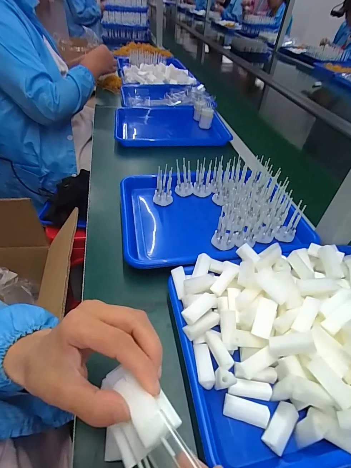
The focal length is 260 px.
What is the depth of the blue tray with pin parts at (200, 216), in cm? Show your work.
Endpoints: (122, 252), (317, 235)
Actual size ≈ 35.9 cm
Apparent size = sqrt((317 - 122)^2 + (252 - 235)^2) = 196 px
Distance from the camera = focal length * actual size / apparent size = 260 * 35.9 / 196 = 47.6 cm
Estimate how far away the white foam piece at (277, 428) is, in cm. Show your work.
Endpoints: (291, 403), (270, 449)
Actual size ≈ 5.1 cm
Apparent size = sqrt((291 - 270)^2 + (449 - 403)^2) = 51 px
Distance from the camera = focal length * actual size / apparent size = 260 * 5.1 / 51 = 26.0 cm
